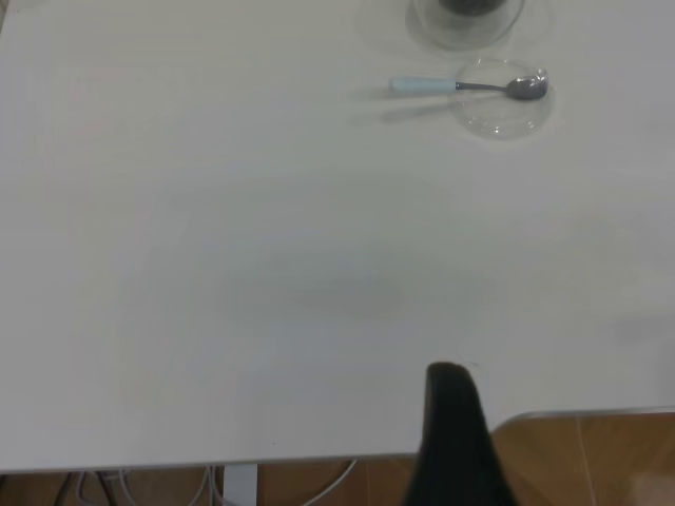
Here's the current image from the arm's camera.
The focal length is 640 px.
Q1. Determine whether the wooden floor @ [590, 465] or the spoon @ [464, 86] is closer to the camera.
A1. The spoon

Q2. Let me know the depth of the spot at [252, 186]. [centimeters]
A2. 54.5 cm

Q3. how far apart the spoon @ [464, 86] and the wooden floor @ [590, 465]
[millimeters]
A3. 838 mm

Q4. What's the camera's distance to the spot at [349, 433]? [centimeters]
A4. 45.9 cm

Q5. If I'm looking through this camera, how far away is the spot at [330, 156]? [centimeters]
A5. 55.6 cm

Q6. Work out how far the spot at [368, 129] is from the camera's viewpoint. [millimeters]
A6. 567 mm

